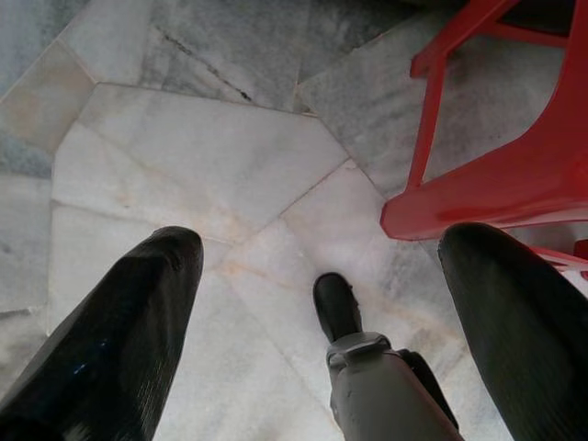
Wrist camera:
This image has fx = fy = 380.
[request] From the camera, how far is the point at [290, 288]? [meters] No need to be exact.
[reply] From the viewpoint of this photo, the point at [290, 288] is 0.66 m away.
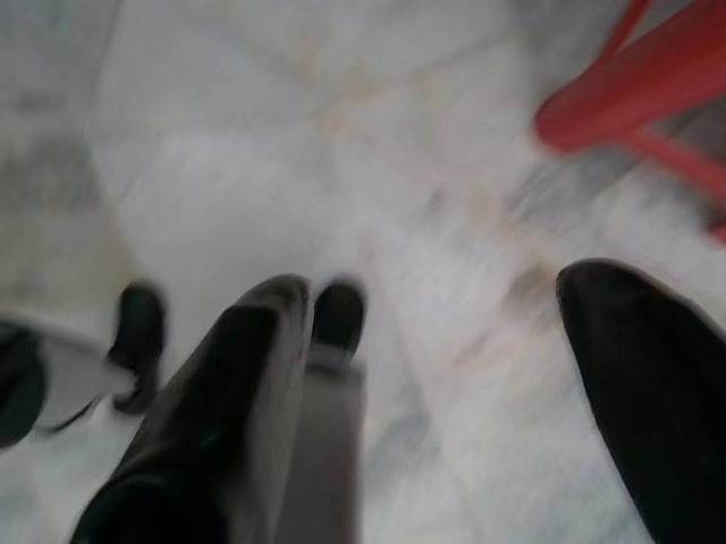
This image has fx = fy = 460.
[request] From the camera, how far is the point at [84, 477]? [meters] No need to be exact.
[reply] From the viewpoint of this photo, the point at [84, 477] is 0.69 m away.
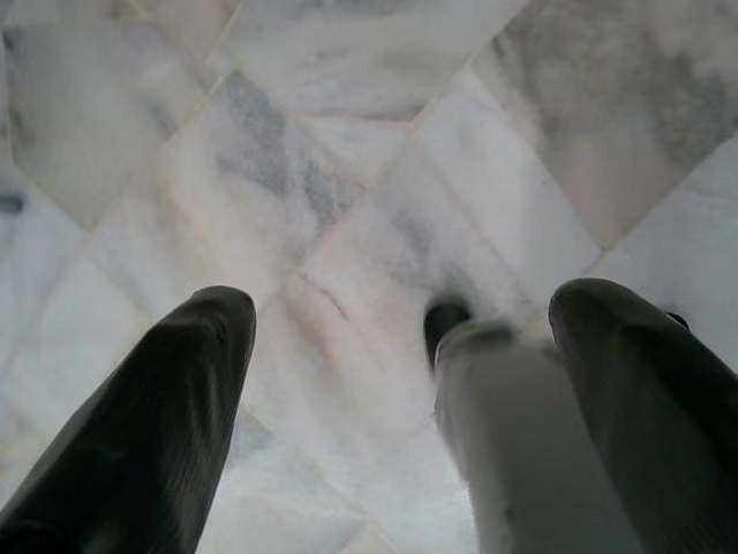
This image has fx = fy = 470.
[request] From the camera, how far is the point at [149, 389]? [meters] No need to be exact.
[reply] From the viewpoint of this photo, the point at [149, 389] is 0.06 m away.
